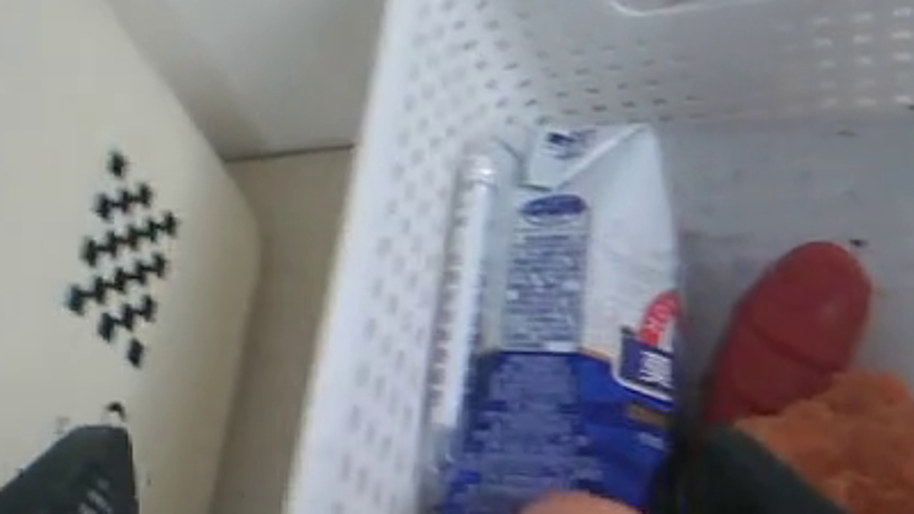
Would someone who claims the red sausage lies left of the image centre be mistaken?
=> yes
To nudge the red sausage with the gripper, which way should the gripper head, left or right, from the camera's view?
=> right
